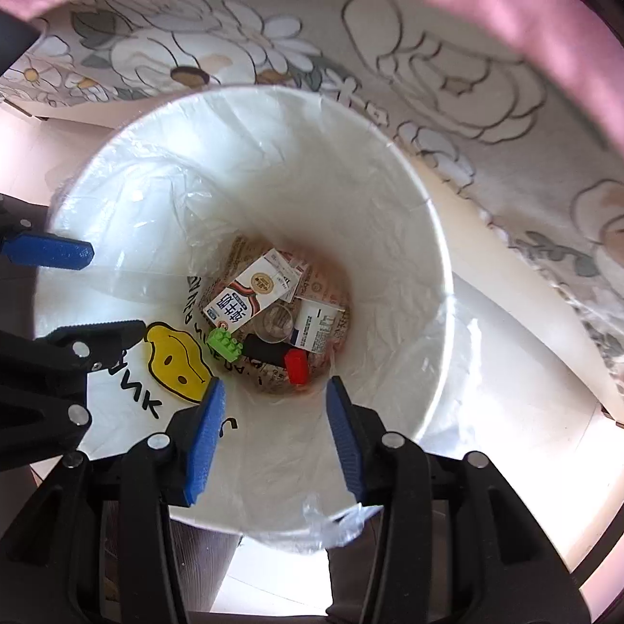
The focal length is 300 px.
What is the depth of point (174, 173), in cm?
19.2
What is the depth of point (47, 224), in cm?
14.3
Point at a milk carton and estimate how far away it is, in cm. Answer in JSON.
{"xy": [246, 292], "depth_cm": 34.4}
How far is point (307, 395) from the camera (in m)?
0.32
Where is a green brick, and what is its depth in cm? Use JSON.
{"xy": [225, 343], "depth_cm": 36.3}
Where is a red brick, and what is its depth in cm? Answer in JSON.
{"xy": [295, 366], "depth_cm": 35.9}
